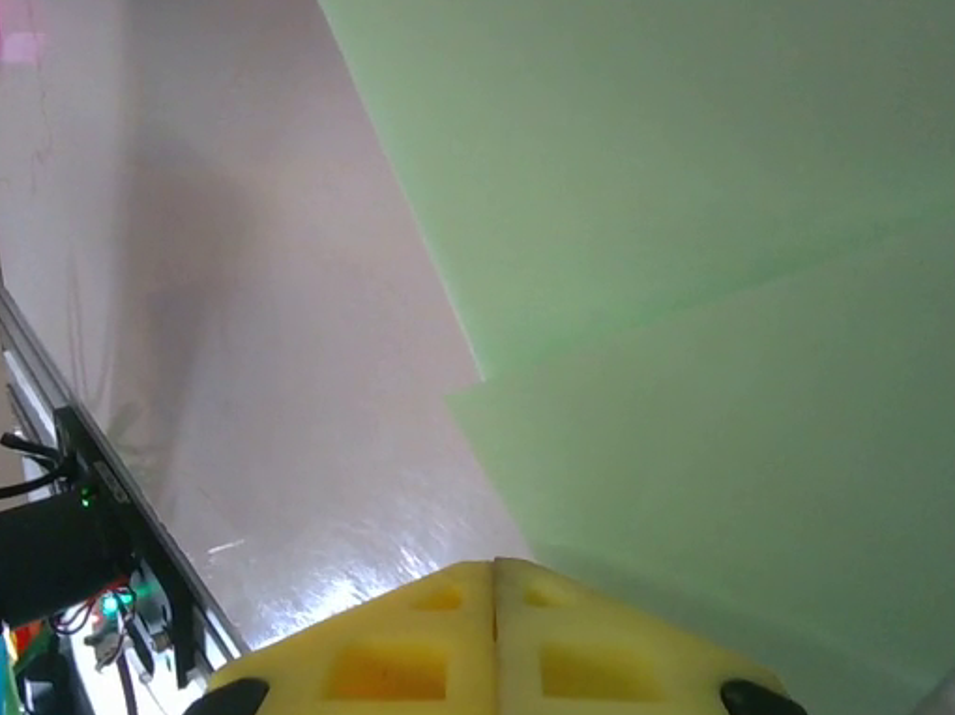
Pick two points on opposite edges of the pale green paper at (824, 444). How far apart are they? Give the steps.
Actual span ≈ 5.7 cm
Endpoints: (767, 285), (915, 698)
Span in the image = √((915 - 767)² + (698 - 285)²) = 439 px
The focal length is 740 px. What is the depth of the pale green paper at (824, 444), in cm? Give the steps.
Depth = focal length × actual span / span in the image = 740 × 5.7 / 439 = 9.6 cm
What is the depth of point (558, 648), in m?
0.071
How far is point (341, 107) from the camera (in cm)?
16.7
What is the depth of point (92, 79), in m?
0.301
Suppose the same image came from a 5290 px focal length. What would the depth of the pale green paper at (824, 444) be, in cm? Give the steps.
Depth = focal length × actual span / span in the image = 5290 × 5.7 / 439 = 68.7 cm
